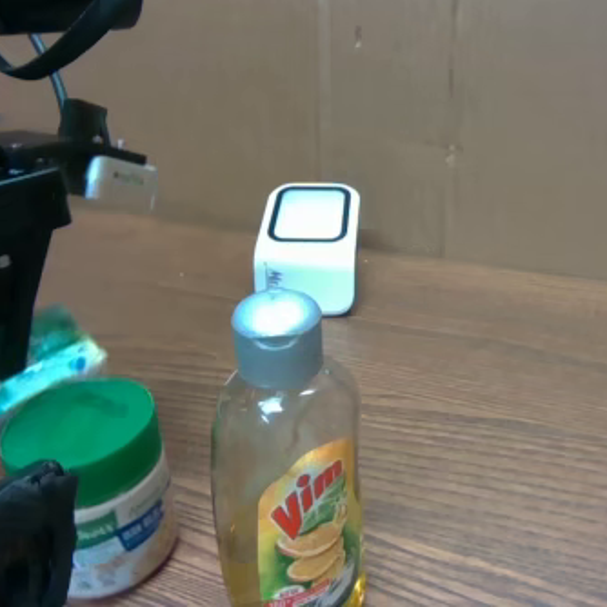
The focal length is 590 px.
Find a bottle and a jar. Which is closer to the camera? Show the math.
Bottle: pixel (288, 497), depth ≈ 21.9 cm
Jar: pixel (86, 426), depth ≈ 26.7 cm
Comparison: 21.9 < 26.7
Closer: bottle
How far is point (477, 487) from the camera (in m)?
0.35
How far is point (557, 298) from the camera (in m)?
0.57
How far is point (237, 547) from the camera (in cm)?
23.2
